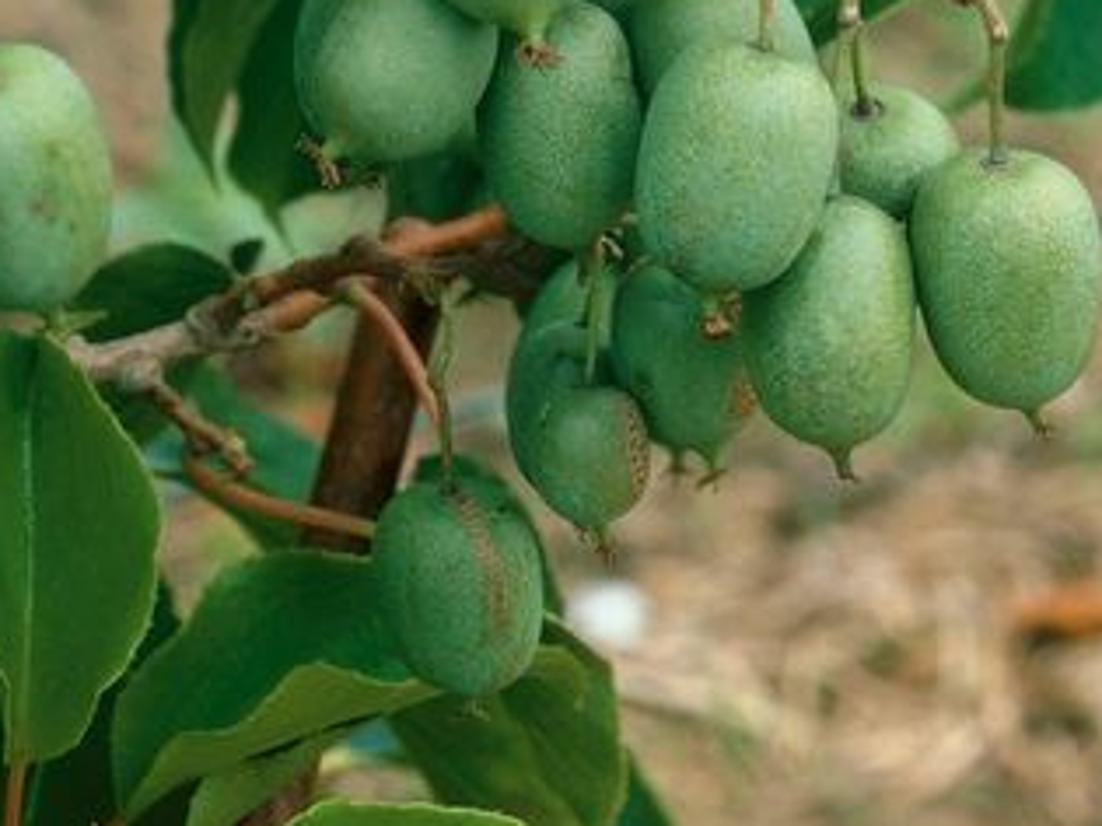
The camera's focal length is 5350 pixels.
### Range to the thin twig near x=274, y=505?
about 57.8 centimeters

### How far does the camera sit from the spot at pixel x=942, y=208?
about 48.8 centimeters

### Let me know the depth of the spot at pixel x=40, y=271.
about 50.6 centimeters

